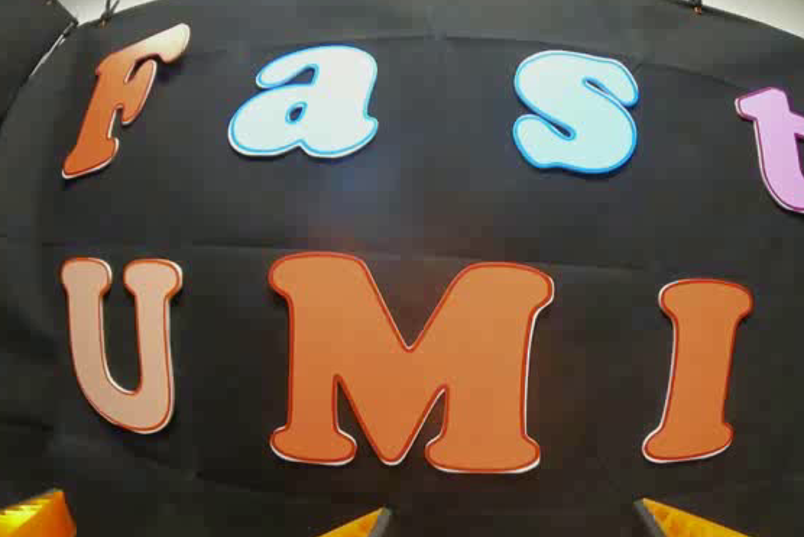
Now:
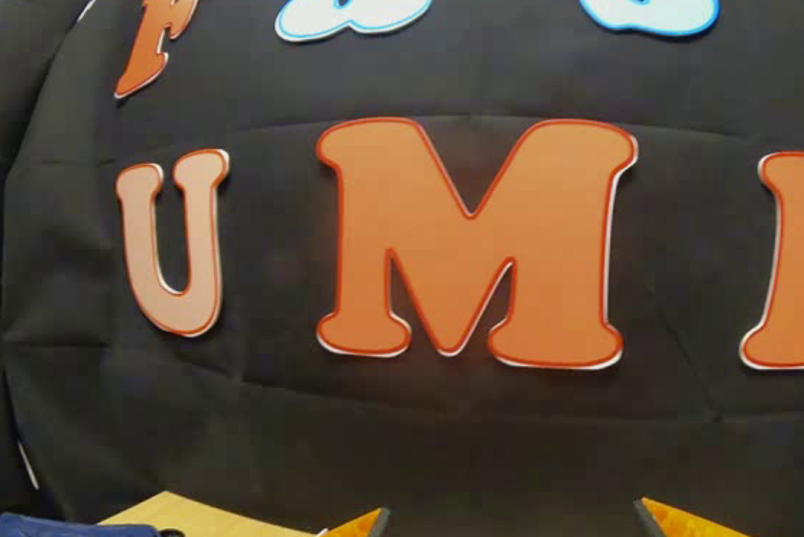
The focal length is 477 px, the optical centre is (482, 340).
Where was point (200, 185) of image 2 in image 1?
[152, 294]
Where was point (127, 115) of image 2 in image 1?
[74, 197]
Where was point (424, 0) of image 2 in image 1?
[370, 126]
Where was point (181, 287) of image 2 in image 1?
[132, 387]
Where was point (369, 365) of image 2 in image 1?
[318, 470]
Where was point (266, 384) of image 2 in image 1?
[219, 484]
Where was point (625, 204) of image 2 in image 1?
[543, 336]
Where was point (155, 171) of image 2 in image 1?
[104, 269]
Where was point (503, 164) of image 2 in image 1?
[438, 304]
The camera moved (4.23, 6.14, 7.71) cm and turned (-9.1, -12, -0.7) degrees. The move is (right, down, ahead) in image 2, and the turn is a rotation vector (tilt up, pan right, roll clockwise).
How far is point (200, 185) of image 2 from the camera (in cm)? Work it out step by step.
Same point in image 1: (152, 294)
Lens distortion: too large to triangulate
Estimated depth ≈ 51.9 cm
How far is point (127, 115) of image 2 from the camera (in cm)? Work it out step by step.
Same point in image 1: (74, 197)
Lens distortion: too large to triangulate
Estimated depth ≈ 52.9 cm
